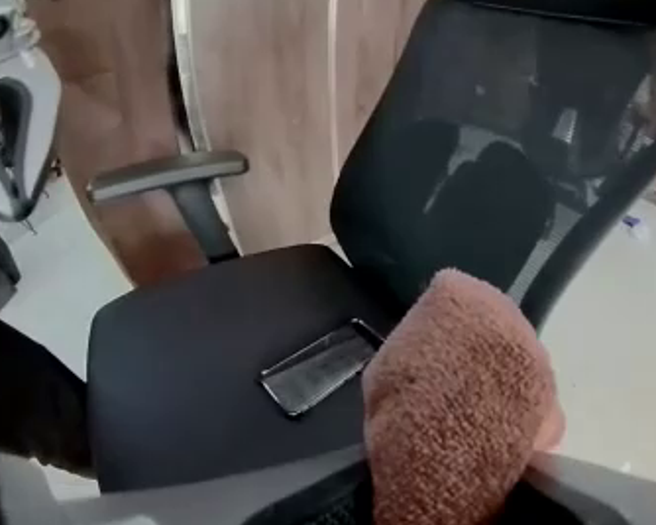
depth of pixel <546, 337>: 32 in
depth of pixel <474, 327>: 3 in
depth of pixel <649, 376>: 23 in
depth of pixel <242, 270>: 22 in
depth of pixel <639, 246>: 44 in
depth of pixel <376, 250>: 20 in
